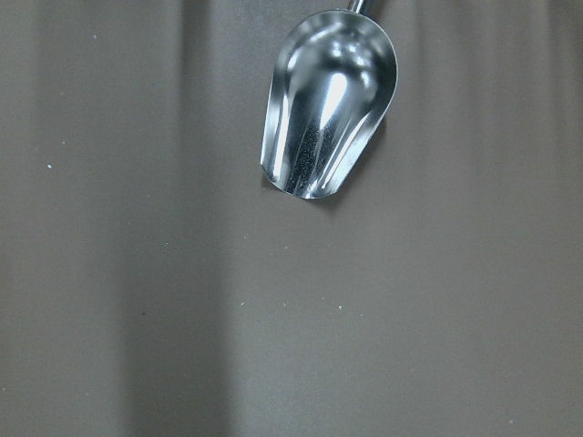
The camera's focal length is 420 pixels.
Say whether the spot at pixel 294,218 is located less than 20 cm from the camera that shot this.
Nope.
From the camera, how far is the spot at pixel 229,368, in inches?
13.9 in.
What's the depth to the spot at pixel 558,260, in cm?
36.5 cm.
